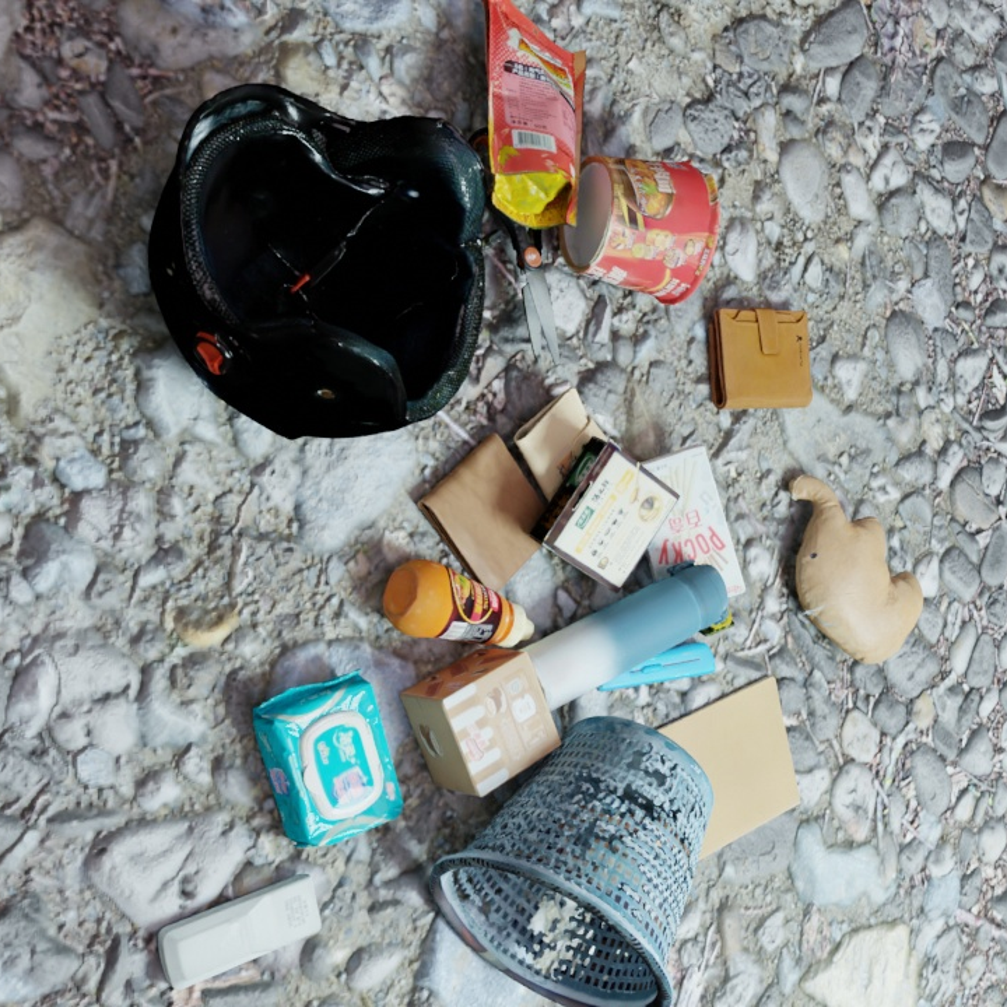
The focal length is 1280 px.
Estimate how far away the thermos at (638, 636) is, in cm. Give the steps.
Opposite edges: (539, 678), (725, 584)
True size across the line of sight ≈ 19.5 cm
Size in the image = √((725 - 539)² + (678 - 584)²) = 208 px
Distance = focal length × true size / size in the image = 1280 × 19.5 / 208 = 120.0 cm
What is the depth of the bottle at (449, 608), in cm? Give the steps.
Opposite edges: (382, 608), (534, 625)
True size across the line of sight ≈ 13.4 cm
Size in the image = √((534 - 382)² + (625 - 608)²) = 153 px
Distance = focal length × true size / size in the image = 1280 × 13.4 / 153 = 112.1 cm
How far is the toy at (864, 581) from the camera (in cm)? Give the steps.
Opposite edges: (789, 484), (899, 652)
True size across the line of sight ≈ 21.9 cm
Size in the image = √((899 - 789)² + (652 - 484)²) = 201 px
Distance = focal length × true size / size in the image = 1280 × 21.9 / 201 = 139.5 cm
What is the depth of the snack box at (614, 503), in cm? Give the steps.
Opposite edges: (637, 462), (571, 565)
True size across the line of sight ≈ 11.3 cm
Size in the image = √((637 - 571)² + (565 - 462)²) = 122 px
Distance = focal length × true size / size in the image = 1280 × 11.3 / 122 = 118.6 cm
